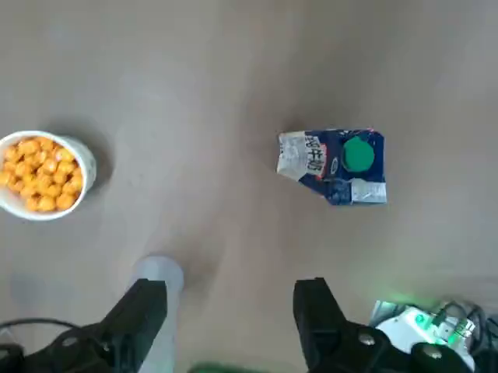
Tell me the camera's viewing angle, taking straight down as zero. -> about 15 deg
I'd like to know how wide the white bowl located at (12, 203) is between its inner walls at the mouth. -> about 4.3 inches
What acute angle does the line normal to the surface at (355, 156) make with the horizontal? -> about 78 deg
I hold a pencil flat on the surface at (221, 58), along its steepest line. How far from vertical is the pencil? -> about 90 deg
